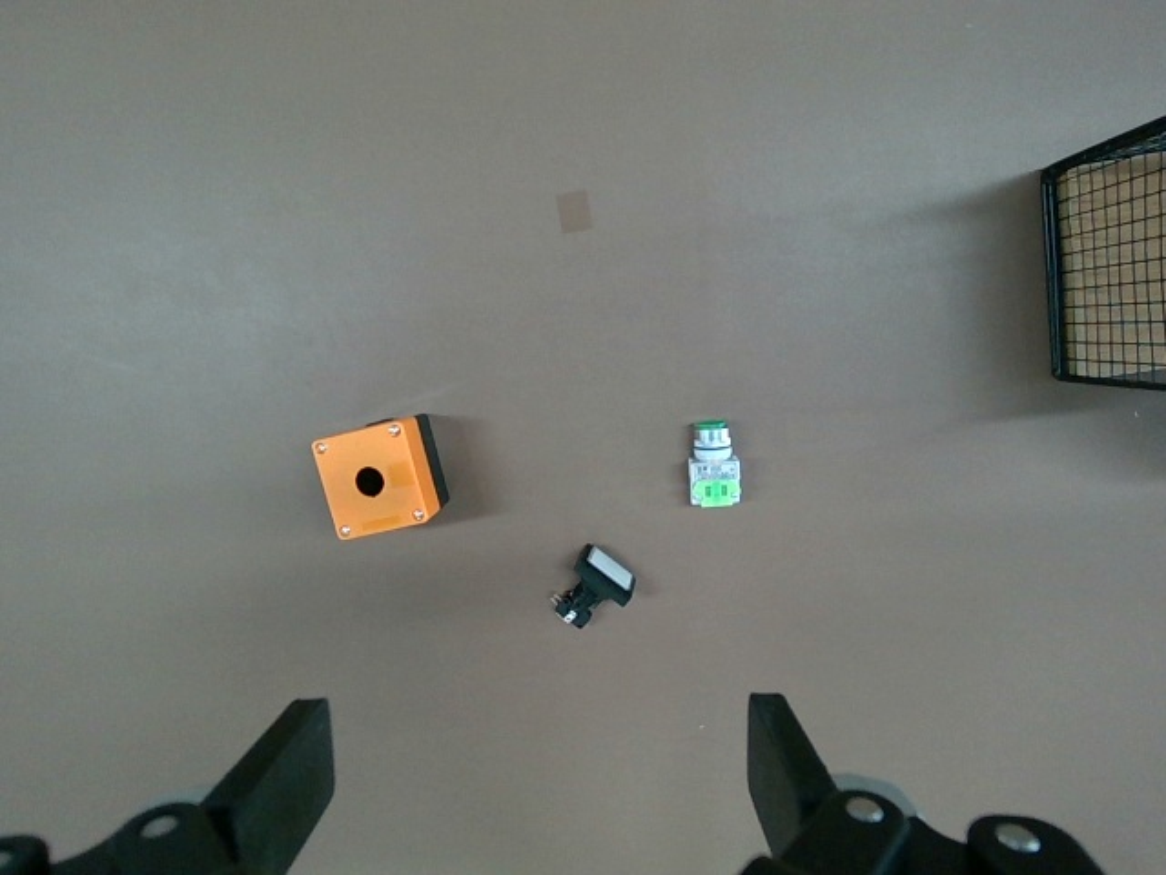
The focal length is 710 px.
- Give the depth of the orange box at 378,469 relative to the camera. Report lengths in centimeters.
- 51.2 cm
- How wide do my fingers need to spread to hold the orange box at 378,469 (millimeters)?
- 85 mm
